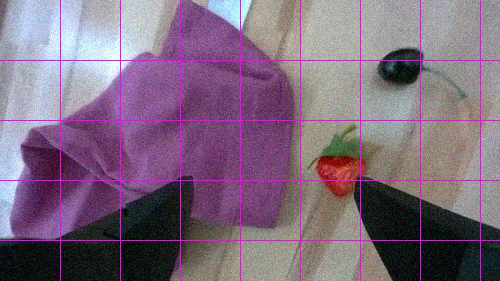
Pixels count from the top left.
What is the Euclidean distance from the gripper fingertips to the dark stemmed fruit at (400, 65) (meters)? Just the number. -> 0.130
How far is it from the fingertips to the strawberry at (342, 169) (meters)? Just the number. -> 0.083
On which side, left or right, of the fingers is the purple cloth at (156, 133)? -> left
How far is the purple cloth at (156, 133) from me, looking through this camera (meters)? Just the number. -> 0.209
